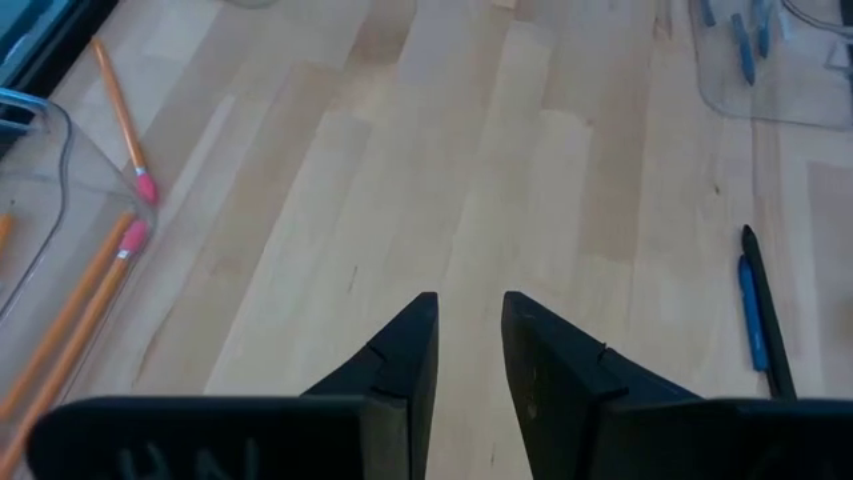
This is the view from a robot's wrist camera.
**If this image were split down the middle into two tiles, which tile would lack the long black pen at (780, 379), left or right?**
Left.

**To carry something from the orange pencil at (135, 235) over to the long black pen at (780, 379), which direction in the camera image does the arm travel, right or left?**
Right.

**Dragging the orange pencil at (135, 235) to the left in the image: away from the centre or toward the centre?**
Away from the centre.

